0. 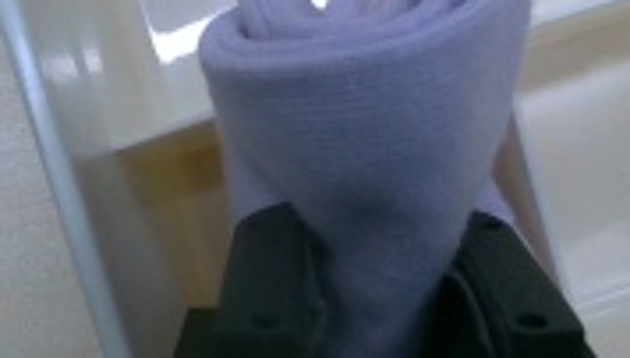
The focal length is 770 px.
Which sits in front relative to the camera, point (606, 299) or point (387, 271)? point (387, 271)
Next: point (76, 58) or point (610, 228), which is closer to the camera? point (76, 58)
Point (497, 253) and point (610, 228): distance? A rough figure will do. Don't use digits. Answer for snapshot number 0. three inches
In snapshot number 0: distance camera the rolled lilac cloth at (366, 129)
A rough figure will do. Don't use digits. three inches
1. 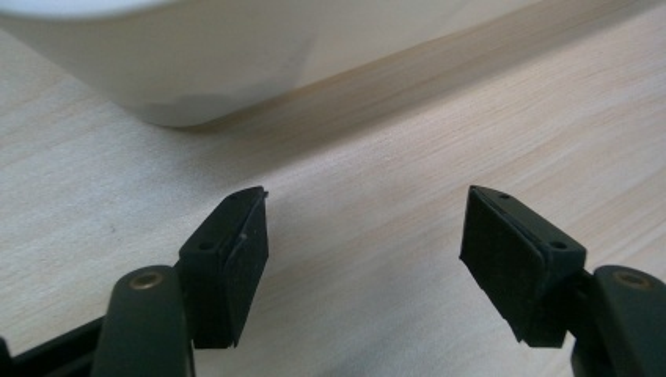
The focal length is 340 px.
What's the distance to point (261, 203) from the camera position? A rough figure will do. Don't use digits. four inches
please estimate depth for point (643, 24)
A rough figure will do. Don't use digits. seven inches
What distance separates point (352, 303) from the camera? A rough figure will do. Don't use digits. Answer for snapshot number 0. four inches
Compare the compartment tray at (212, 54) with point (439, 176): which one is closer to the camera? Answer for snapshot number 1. the compartment tray at (212, 54)
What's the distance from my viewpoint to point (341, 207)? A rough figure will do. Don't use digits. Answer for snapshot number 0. three inches
